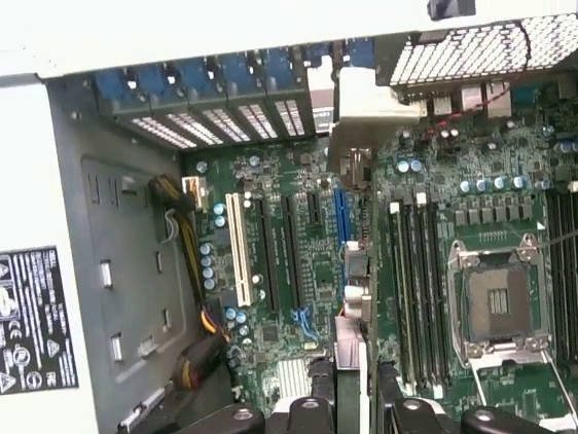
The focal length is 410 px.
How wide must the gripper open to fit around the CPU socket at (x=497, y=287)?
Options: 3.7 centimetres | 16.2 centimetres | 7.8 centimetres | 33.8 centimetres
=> 7.8 centimetres
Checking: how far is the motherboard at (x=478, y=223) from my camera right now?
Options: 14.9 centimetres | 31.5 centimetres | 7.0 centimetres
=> 31.5 centimetres
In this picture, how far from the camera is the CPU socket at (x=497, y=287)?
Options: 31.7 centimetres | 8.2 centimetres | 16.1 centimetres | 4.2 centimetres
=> 31.7 centimetres
